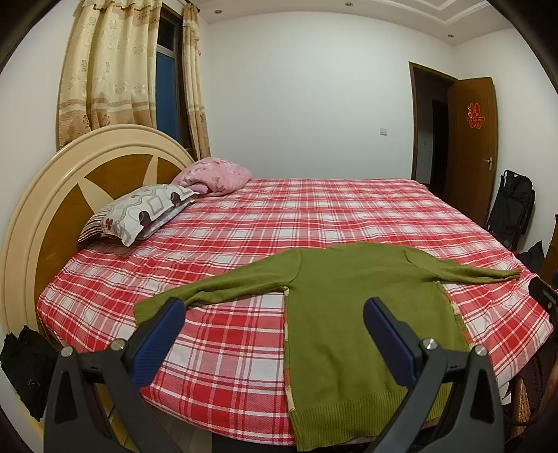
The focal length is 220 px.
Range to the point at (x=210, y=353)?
33.7 centimetres
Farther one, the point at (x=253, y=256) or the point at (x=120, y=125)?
The point at (x=120, y=125)
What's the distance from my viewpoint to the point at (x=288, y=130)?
211.4 centimetres
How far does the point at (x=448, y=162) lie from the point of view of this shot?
218.4 centimetres
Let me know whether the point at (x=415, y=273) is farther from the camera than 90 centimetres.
No
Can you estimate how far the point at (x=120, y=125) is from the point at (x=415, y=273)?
145.1 centimetres
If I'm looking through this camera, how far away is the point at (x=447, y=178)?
225.2 centimetres
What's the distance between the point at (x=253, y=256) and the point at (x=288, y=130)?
193.4 centimetres
